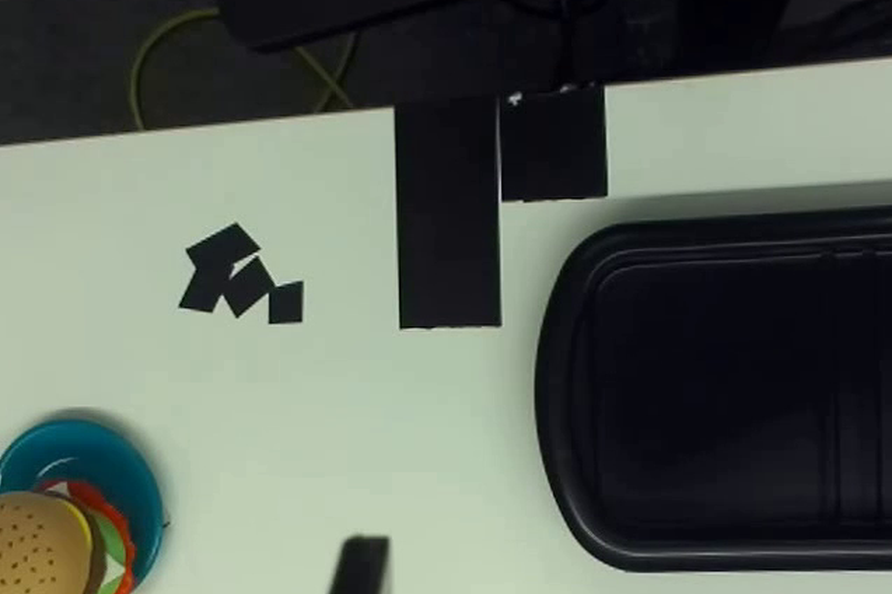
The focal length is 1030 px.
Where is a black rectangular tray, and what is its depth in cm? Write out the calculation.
Location: (712, 398)
Edge pixels: (854, 208), (855, 568)
Size in pixels = √((855 − 854)² + (568 − 208)²) = 360 px
True size ≈ 15.1 cm
Depth = focal length × true size / size in pixels = 1030 × 15.1 / 360 = 43.2 cm
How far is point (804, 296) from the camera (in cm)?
45.0
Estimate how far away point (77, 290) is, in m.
0.519
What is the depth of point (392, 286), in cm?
48.8
